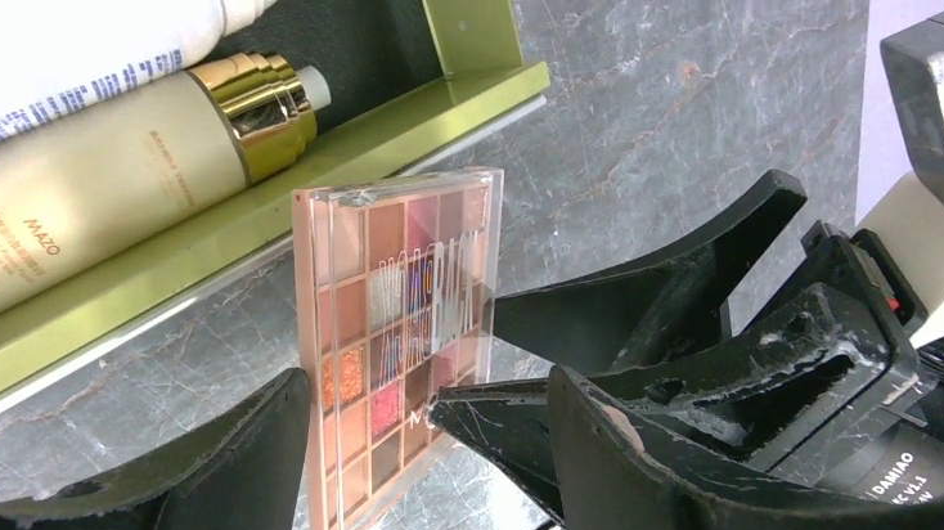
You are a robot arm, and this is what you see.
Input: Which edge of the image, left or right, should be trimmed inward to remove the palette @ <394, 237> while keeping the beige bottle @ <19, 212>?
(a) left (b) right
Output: (b) right
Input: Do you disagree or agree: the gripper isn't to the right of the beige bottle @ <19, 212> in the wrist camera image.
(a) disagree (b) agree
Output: (a) disagree
